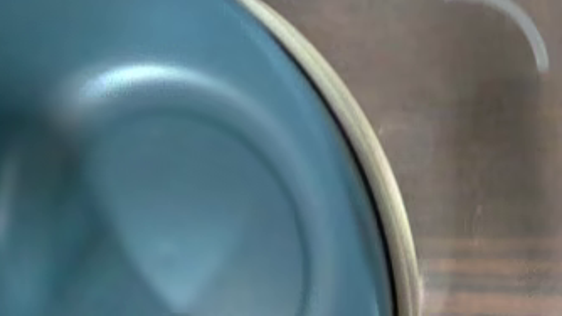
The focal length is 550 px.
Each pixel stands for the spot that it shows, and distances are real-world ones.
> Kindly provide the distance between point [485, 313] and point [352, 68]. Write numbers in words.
Nine centimetres.
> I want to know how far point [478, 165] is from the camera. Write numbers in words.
Seventeen centimetres.
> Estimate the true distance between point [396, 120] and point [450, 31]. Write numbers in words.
Three centimetres.
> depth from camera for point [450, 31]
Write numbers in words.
Seventeen centimetres.
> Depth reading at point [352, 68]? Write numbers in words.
Eighteen centimetres.
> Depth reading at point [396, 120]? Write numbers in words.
Eighteen centimetres.
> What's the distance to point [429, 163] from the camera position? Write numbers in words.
Seventeen centimetres.
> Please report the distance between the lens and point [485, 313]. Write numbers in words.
Seventeen centimetres.
